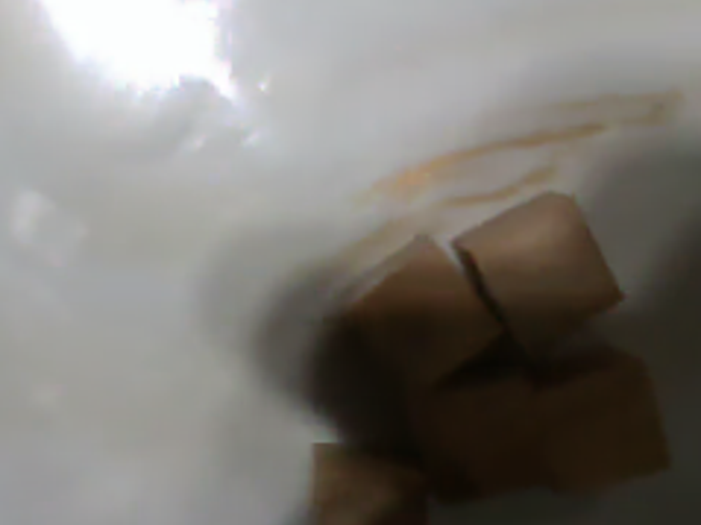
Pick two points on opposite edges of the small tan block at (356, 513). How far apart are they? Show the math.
Real size ≈ 2.0 cm
Endpoints: (314, 511), (426, 517)
Apparent size = √((426 - 314)² + (517 - 511)²) = 112 px
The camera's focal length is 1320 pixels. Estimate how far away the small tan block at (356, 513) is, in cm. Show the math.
Depth = focal length · real size / apparent size = 1320 · 2.0 / 112 = 23.6 cm
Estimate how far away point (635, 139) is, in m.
0.240
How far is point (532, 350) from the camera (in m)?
0.228
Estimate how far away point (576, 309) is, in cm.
22.6
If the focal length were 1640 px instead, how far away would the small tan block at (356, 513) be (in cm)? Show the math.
Depth = focal length · real size / apparent size = 1640 · 2.0 / 112 = 29.3 cm
